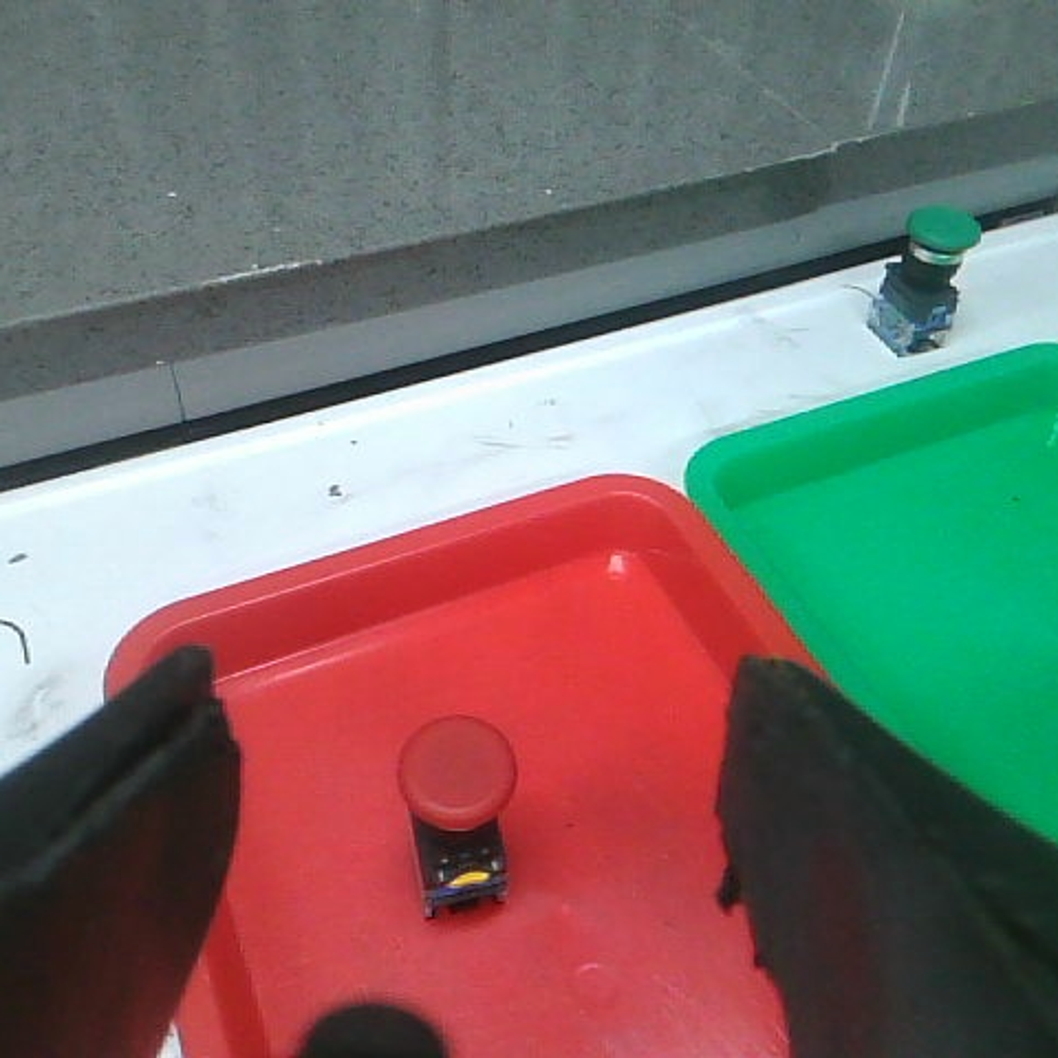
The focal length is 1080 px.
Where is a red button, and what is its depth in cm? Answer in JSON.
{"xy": [455, 761], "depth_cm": 34.4}
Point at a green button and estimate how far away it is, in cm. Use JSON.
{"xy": [944, 230], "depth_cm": 58.0}
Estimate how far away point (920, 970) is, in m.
0.077
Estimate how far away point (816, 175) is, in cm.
60.2
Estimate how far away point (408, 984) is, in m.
0.370
